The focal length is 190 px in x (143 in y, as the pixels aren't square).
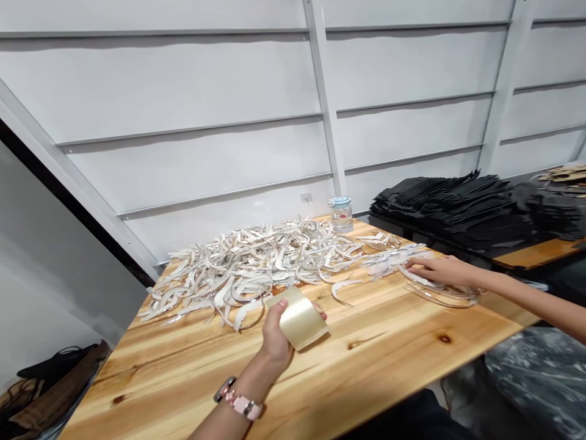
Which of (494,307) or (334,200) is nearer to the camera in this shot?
(494,307)

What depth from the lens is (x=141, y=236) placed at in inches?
31.11

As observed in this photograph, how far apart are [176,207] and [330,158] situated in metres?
0.68

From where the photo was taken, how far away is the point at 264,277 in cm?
52.1

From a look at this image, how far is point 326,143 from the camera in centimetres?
80.9

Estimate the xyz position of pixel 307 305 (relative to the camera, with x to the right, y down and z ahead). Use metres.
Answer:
(0.023, 0.177, 0.297)

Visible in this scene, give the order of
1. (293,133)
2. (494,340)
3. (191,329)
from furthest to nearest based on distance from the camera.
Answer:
(293,133)
(191,329)
(494,340)

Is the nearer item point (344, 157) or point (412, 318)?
point (412, 318)

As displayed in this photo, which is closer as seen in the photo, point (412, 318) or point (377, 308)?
point (412, 318)

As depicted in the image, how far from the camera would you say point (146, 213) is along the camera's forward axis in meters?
0.76

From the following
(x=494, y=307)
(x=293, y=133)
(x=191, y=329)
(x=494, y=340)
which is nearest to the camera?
(x=494, y=340)

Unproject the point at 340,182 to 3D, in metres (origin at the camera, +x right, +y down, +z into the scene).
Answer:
(0.220, -0.229, 0.863)

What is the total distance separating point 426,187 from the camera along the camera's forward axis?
27.35 inches

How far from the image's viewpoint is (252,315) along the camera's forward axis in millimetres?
415

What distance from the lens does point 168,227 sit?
0.80 m

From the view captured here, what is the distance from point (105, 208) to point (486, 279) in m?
1.05

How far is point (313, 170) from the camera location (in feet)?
2.79

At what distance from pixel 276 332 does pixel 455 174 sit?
1361mm

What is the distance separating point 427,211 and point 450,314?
45.6 centimetres

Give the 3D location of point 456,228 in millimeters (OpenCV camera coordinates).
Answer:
(485, 32, 545)

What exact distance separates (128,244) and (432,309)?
0.94 metres

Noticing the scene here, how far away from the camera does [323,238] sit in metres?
0.65

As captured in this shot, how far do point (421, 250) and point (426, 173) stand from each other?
0.78 metres
